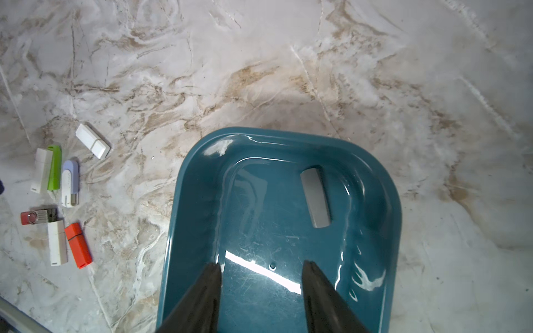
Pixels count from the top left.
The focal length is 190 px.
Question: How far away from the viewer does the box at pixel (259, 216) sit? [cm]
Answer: 19.9 centimeters

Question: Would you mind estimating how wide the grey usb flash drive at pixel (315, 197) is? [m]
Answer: 0.019 meters

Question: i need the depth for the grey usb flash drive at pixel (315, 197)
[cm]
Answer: 18.3 centimeters

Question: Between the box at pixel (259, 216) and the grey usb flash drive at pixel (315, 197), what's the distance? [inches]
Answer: 2.4 inches

